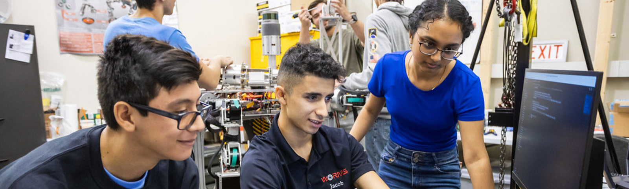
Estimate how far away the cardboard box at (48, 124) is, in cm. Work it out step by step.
Edges: (49, 113), (49, 138)
Actual size ≈ 22.7 cm
Size in pixels = 138 - 113 = 25 px
Focal length ≈ 340 px
Distance = focal length × actual size / size in pixels = 340 × 22.7 / 25 = 308.7 cm
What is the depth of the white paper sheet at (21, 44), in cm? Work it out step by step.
Edges: (22, 32), (17, 61)
Actual size ≈ 22.4 cm
Size in pixels = √((22 - 17)² + (61 - 32)²) = 29 px
Distance = focal length × actual size / size in pixels = 340 × 22.4 / 29 = 262.6 cm
